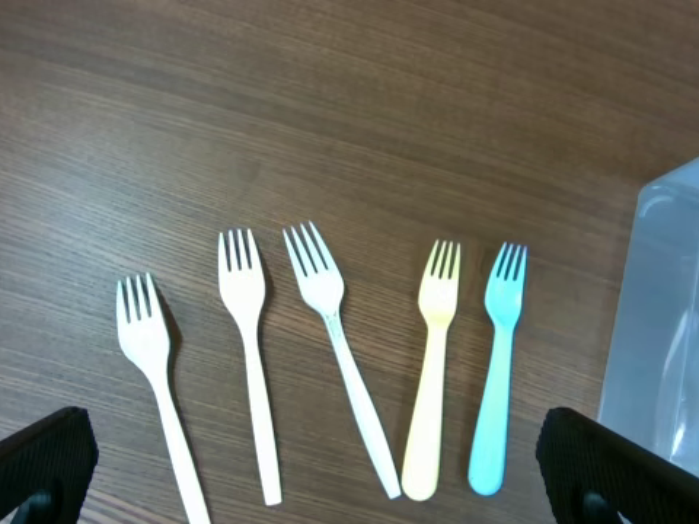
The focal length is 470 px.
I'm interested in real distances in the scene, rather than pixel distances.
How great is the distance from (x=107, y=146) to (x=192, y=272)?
0.103 m

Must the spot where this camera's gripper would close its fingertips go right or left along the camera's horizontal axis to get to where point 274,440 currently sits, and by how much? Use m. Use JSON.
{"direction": "left", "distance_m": 0.039}

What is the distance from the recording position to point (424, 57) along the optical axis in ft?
1.168

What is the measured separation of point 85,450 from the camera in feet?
0.296

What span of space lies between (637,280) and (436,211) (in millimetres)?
147

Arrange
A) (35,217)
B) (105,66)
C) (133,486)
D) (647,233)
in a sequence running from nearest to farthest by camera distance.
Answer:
(133,486), (35,217), (105,66), (647,233)

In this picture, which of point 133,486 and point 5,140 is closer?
point 133,486

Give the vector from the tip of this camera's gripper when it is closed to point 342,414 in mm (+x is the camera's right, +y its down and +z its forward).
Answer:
(2, 60, 196)

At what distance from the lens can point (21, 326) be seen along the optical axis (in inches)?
10.57

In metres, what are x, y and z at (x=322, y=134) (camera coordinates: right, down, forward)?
(-0.019, -0.089, 0.329)

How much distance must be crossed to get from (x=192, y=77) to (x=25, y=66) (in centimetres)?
11.0

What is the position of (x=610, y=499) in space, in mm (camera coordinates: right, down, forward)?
(41, 38, 77)

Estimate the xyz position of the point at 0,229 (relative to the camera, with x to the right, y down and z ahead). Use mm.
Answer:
(-216, -20, 278)

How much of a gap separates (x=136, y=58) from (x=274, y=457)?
0.915 ft

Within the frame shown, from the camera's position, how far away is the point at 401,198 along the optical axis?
329 mm

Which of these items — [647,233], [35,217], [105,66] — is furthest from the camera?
[647,233]

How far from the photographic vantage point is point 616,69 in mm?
384

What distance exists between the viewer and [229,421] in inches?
10.97

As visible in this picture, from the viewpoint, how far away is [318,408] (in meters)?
0.290

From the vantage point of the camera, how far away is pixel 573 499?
87 millimetres

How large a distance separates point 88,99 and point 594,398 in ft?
1.288

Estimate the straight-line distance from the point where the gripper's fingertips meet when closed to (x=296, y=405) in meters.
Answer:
0.202

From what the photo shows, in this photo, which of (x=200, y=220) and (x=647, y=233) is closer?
(x=200, y=220)

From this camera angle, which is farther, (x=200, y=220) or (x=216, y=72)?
(x=216, y=72)

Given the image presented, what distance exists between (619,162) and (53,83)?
408mm

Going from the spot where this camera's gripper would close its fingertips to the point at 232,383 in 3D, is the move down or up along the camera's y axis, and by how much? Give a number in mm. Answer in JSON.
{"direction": "down", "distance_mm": 40}

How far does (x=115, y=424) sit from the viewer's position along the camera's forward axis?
0.876 feet
